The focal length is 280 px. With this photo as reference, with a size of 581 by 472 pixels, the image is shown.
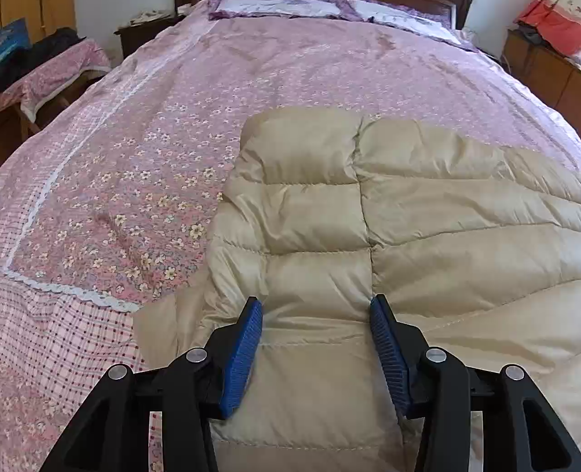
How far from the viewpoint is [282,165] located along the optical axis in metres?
0.148

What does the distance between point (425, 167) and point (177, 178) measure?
205 millimetres

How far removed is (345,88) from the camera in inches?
15.49

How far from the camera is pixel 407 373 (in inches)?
2.61

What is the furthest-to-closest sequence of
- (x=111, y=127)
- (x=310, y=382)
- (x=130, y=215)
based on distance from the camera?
(x=111, y=127) → (x=130, y=215) → (x=310, y=382)

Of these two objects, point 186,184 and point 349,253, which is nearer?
point 349,253

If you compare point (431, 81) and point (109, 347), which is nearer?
point (109, 347)

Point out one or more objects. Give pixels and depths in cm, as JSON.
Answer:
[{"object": "pink floral bedspread", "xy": [137, 137], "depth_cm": 28.4}]

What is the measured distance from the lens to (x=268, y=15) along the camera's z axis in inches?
38.36

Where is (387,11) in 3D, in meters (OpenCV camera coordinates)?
(0.519, -1.301, 1.124)

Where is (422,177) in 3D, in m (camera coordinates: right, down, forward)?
(0.077, -0.035, 0.146)

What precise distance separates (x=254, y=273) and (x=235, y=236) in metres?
0.020

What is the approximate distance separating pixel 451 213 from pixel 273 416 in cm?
13.1

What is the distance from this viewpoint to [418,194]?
0.138 meters

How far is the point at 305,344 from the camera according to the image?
0.111 meters

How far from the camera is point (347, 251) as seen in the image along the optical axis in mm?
130

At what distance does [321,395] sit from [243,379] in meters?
0.033

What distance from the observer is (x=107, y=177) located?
236mm
